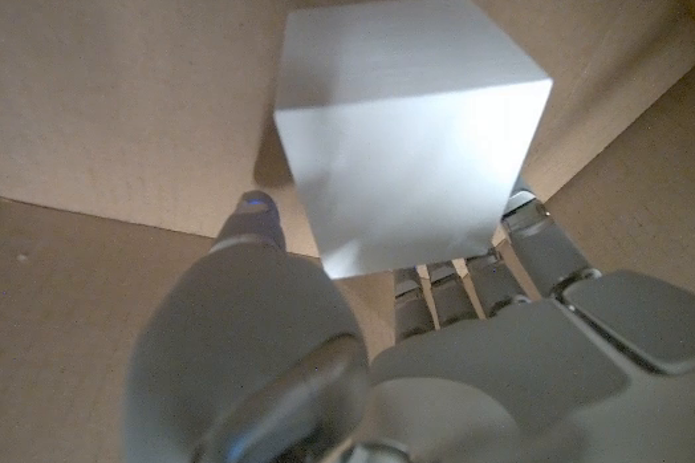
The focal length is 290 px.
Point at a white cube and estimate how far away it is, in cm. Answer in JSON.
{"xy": [409, 132], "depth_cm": 7.8}
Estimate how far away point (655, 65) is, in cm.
15.2
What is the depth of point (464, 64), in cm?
8.1
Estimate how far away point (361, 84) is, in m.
0.077
